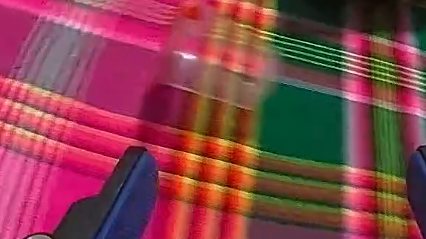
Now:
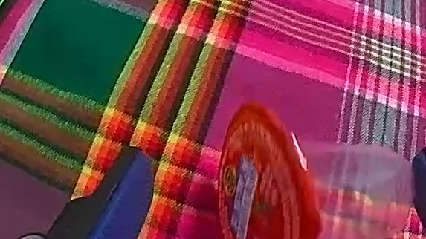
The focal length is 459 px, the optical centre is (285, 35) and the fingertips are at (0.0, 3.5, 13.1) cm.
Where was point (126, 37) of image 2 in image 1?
out of view
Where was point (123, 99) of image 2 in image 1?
out of view
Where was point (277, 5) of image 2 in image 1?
out of view
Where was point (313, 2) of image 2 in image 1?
out of view
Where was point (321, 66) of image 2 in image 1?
[30, 2]
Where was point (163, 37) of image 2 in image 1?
out of view
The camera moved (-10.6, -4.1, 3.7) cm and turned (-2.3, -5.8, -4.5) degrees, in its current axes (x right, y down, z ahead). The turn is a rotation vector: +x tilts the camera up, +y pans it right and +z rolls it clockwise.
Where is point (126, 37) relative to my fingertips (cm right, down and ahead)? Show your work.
Same point in image 1: out of view, so can't triangulate
Depth by eye ≈ 14.2 cm
Right of the camera ≈ -5.2 cm
Down from the camera ≈ 0.1 cm
From the fingertips = (right, down, depth) - fingertips = (-5.2, 0.1, 14.2) - (0.0, 3.5, 13.1) = (-5.2, -3.4, 1.1) cm
Would closing now pinch that exact spot? no
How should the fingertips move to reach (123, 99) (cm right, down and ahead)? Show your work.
Same point in image 1: out of view, so can't triangulate
Depth by eye ≈ 12.9 cm
Right of the camera ≈ -4.8 cm
Down from the camera ≈ 1.9 cm
From the fingertips = (right, down, depth) - fingertips = (-4.8, 1.9, 12.9) - (0.0, 3.5, 13.1) = (-4.8, -1.6, -0.2) cm
Would closing now pinch that exact spot? maybe
